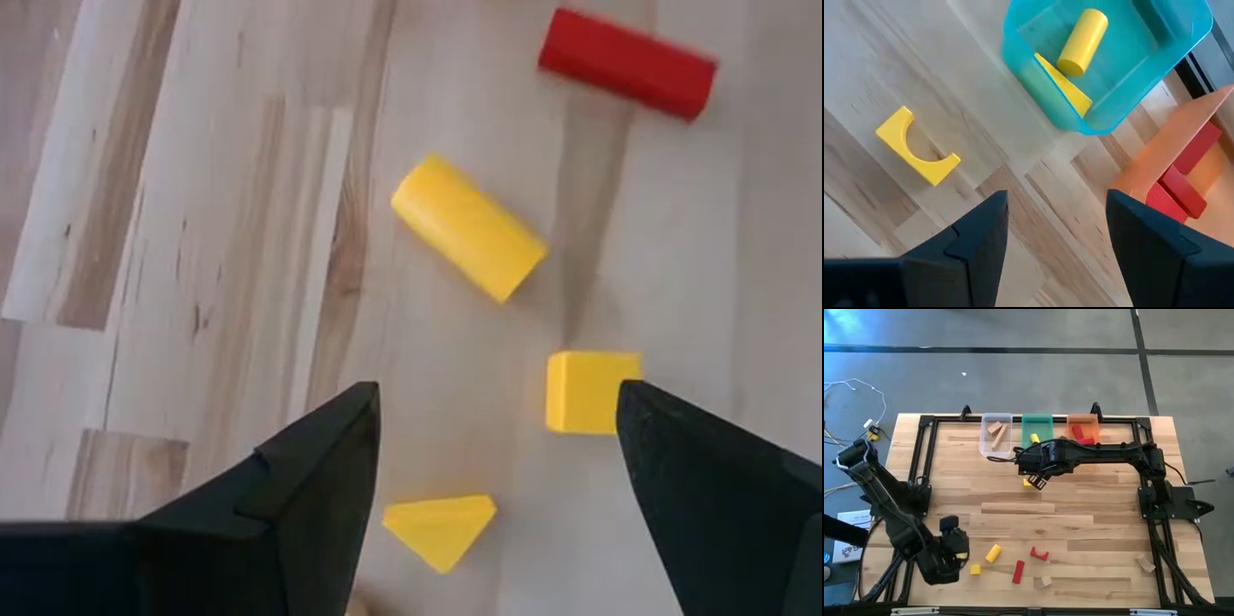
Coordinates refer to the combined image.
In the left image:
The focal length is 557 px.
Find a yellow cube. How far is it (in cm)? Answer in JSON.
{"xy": [593, 392], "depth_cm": 20.4}
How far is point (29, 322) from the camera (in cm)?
22.9
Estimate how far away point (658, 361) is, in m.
0.235
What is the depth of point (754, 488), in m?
0.066
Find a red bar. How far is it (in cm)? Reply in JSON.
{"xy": [627, 64], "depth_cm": 23.9}
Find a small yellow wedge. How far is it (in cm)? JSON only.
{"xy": [439, 529], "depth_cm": 19.4}
